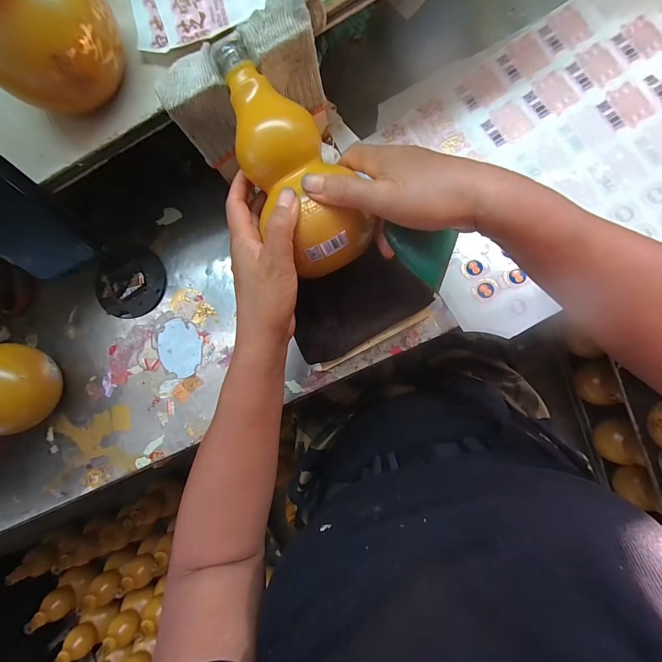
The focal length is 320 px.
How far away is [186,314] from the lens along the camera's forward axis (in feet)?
1.270

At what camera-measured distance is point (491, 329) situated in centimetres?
33.4

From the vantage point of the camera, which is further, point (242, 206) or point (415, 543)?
point (242, 206)

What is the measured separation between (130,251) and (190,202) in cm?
9.6

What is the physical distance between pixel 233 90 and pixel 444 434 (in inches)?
14.44

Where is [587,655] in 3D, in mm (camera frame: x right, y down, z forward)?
(108, 137, 134)

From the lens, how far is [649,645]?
0.128 meters

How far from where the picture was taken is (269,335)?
0.245m

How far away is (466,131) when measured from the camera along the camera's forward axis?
362 millimetres

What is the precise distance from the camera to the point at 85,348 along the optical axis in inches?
15.75

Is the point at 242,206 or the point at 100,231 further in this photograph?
the point at 100,231

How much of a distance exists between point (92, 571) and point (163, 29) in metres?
1.146

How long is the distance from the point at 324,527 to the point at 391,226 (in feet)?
0.721

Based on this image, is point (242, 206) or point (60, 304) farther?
point (60, 304)

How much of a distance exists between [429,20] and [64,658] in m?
1.373

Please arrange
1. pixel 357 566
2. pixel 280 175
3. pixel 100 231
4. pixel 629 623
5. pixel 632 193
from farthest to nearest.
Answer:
pixel 100 231 → pixel 632 193 → pixel 280 175 → pixel 357 566 → pixel 629 623

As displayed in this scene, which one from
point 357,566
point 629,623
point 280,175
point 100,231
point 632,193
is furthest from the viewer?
point 100,231

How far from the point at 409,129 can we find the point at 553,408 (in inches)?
32.77

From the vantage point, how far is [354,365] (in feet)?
1.159

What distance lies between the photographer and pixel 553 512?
0.596 feet

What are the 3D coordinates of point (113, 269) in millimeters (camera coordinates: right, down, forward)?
(-266, -75, 389)

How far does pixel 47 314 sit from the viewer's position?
41.3 centimetres

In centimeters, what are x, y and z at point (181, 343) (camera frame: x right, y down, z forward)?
(-18.0, 1.5, 38.2)
